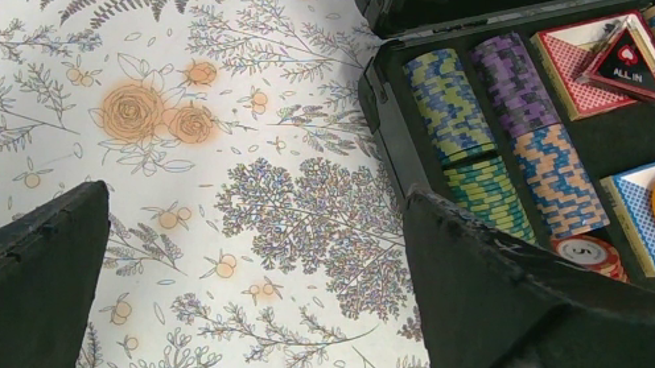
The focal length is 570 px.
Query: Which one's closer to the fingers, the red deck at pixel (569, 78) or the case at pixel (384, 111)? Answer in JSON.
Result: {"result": "case"}
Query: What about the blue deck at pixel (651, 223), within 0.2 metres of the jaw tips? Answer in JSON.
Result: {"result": false}
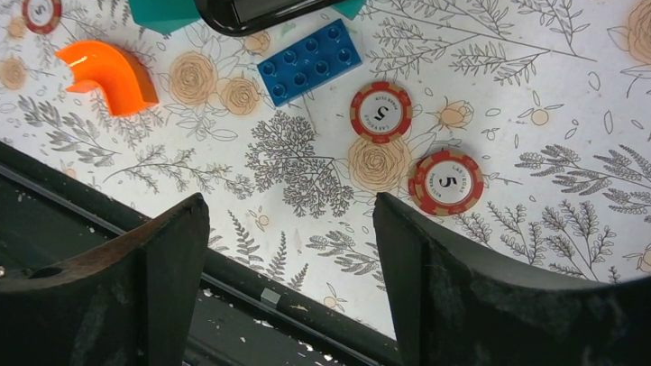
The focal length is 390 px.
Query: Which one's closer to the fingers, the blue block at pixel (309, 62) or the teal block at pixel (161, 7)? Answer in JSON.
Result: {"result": "blue block"}
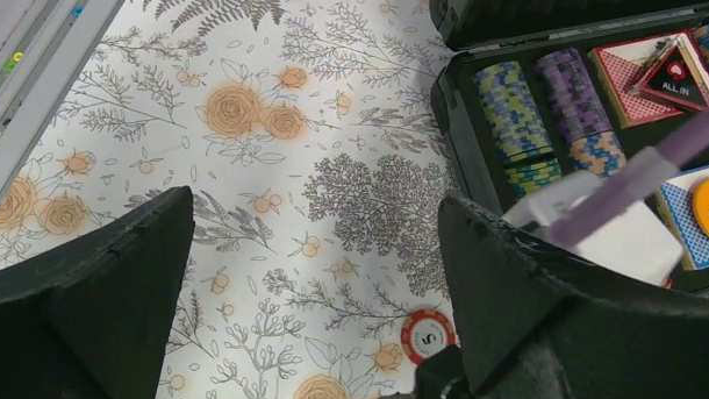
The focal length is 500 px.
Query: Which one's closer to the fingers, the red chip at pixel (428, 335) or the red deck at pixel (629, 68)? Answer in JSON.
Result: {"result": "red chip"}
